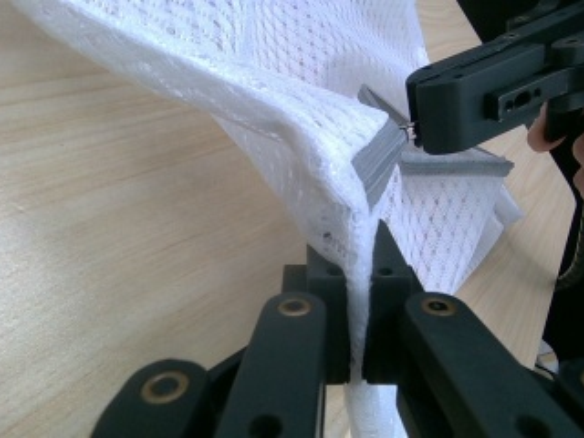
Give me the range from the camera to pixel <121, 187>. Roughly is fine. Write numbers in words. Twelve centimetres
Could you check if pixel <62, 322> is closer to the camera than 24 centimetres? Return a boolean. True
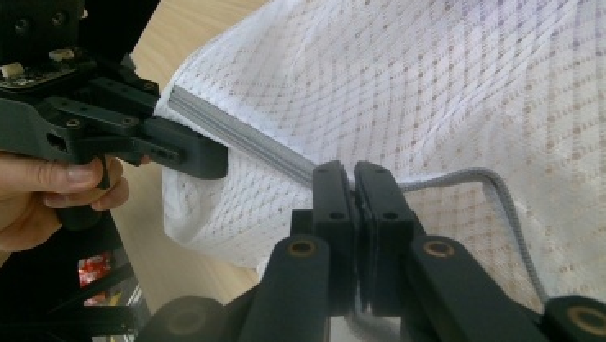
Give me the range from the camera to pixel <544, 197>. Roughly is fine. Write numbers in words. Twelve centimetres
Could you check if pixel <28, 112> is closer to the camera than 10 centimetres? Return a boolean. False
